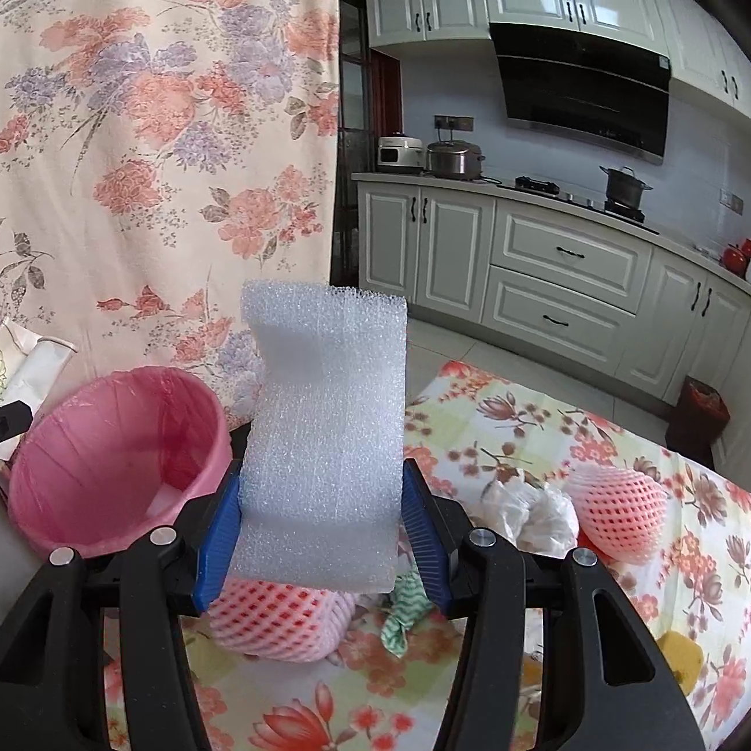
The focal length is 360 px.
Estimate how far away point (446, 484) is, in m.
0.321
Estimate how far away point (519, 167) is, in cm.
151.2
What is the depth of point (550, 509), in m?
0.218
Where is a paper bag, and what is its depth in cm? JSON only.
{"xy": [21, 370], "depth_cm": 16.1}
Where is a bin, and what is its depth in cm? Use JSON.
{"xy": [119, 451], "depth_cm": 40.0}
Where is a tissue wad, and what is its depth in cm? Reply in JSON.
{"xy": [529, 509], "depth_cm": 22.6}
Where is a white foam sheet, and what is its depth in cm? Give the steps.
Position in the image: (327, 434)
Opposite edges: (249, 434), (403, 441)
Span in pixels = √((403 − 249)² + (441 − 434)²) = 154 px
Physical span ≈ 5.0 cm
Depth = focal length × physical span / span in pixels = 360 × 5.0 / 154 = 11.7 cm
